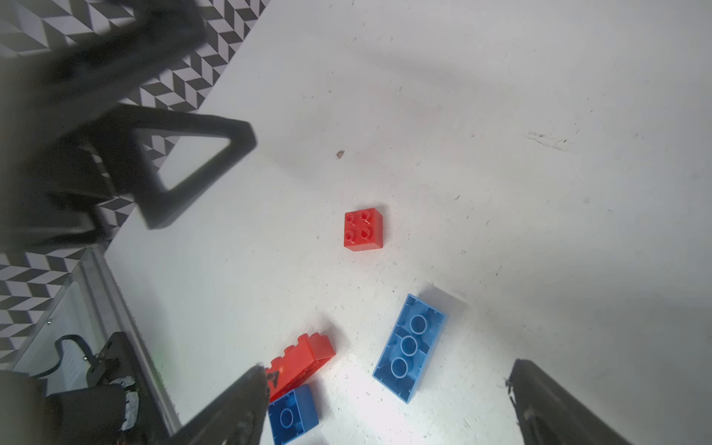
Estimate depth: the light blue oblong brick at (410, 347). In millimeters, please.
187
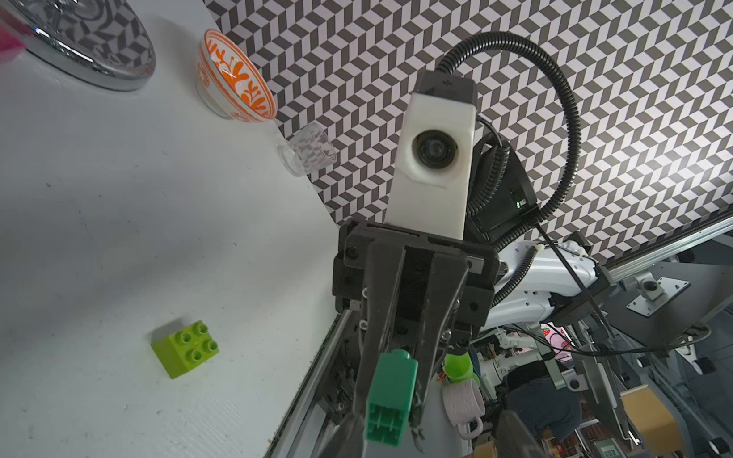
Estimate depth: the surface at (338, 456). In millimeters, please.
73
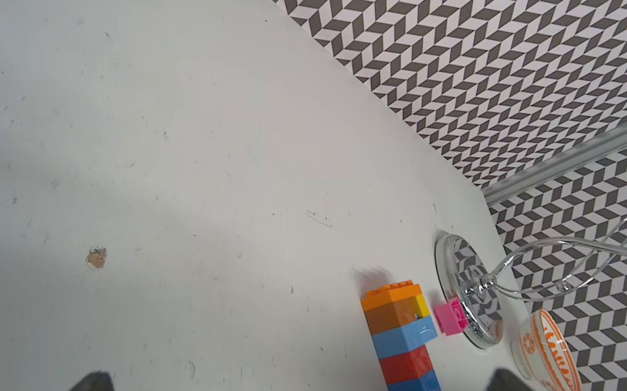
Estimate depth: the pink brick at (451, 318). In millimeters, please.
465
